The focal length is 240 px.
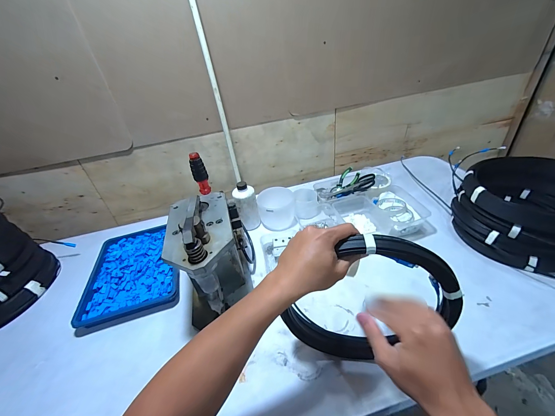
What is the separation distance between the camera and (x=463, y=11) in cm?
89.9

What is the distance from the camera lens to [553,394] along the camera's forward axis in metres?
0.921

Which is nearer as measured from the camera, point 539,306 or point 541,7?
point 539,306

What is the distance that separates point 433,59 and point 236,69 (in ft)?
2.597

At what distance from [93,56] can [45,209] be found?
0.606m

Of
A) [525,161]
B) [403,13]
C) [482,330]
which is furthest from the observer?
[403,13]

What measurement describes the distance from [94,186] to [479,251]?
1259 mm

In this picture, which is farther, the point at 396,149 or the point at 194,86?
the point at 396,149

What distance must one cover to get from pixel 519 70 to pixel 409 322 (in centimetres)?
144.9

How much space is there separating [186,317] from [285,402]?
0.286 meters

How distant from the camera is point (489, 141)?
127.7 cm

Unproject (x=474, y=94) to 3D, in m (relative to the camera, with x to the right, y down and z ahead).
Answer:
(0.896, -0.516, 1.109)

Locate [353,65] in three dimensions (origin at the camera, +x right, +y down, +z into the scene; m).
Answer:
(0.292, -0.546, 0.930)

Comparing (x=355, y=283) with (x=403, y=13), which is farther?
(x=403, y=13)

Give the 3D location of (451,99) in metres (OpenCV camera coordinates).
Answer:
(0.783, -0.491, 1.096)

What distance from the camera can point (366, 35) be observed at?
88.6 centimetres

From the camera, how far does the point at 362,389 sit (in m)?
0.422

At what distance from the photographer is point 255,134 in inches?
38.38

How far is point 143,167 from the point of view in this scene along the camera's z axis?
920 millimetres

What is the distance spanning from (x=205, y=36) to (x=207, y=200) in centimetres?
52.7

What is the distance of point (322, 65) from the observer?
886 millimetres

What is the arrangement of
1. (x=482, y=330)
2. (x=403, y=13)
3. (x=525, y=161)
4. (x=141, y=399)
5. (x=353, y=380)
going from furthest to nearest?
(x=403, y=13) → (x=525, y=161) → (x=482, y=330) → (x=353, y=380) → (x=141, y=399)

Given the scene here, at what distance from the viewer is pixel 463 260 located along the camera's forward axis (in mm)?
615
